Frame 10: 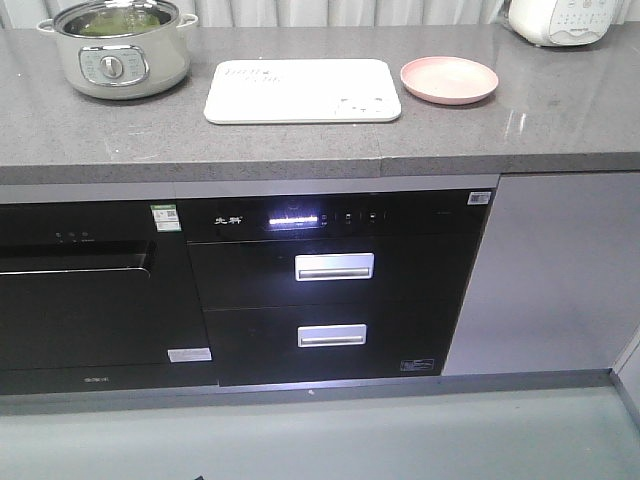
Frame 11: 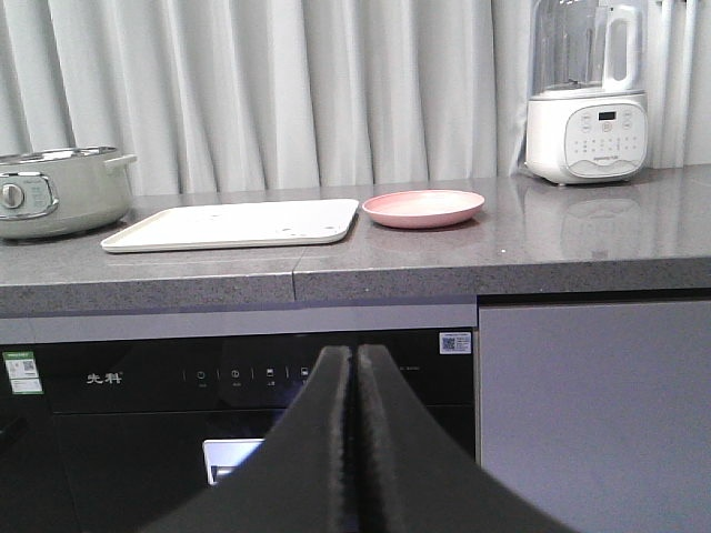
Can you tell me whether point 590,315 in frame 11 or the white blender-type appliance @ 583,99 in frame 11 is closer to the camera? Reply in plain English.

Point 590,315 in frame 11 is nearer the lens.

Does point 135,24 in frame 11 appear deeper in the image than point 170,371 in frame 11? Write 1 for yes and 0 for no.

1

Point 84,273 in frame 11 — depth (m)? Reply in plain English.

0.752 m.

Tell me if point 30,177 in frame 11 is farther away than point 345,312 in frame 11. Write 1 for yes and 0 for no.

1

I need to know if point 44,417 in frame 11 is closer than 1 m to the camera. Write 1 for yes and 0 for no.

1

